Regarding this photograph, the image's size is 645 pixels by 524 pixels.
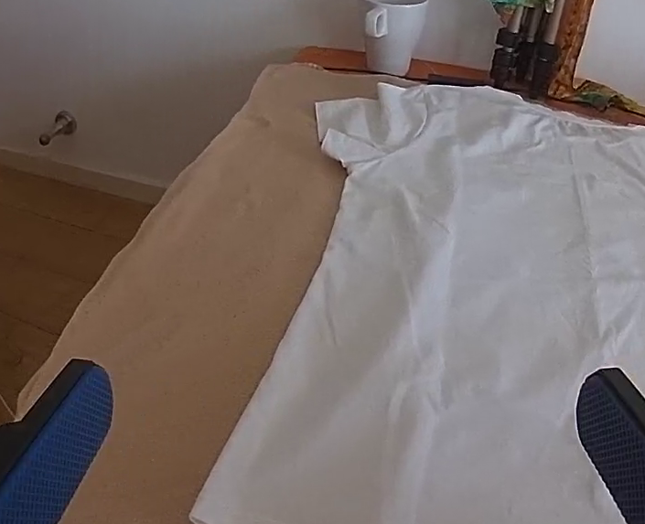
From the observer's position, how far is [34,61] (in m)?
0.868

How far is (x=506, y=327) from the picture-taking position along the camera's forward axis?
351mm

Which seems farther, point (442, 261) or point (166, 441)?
point (442, 261)

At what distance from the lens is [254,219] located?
0.433 m

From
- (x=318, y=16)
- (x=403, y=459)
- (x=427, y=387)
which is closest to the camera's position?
(x=403, y=459)

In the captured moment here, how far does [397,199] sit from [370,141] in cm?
9.7

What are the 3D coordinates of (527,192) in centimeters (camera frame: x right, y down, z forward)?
(17.7, -5.7, 46.1)

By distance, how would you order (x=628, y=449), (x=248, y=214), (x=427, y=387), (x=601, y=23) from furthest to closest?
(x=601, y=23)
(x=248, y=214)
(x=427, y=387)
(x=628, y=449)

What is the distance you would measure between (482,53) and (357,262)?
0.425m

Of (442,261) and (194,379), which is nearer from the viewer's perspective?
(194,379)

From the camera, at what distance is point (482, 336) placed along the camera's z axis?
0.344 metres

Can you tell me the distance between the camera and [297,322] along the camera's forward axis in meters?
0.351

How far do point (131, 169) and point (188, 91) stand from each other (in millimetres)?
226

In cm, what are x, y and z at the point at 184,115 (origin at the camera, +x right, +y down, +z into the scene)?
(-22.3, -23.1, 86.3)

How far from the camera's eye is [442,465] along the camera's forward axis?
280mm

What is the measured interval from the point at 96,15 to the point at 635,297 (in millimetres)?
826

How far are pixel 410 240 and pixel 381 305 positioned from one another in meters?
0.069

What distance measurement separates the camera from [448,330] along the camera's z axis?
34.7cm

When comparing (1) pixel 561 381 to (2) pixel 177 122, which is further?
(2) pixel 177 122

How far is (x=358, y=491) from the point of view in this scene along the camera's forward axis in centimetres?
26.9

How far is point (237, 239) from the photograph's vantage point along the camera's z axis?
0.417 meters

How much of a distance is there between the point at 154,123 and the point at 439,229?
0.635m

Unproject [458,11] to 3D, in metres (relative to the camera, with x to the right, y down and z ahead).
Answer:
(0.171, -0.311, 0.639)
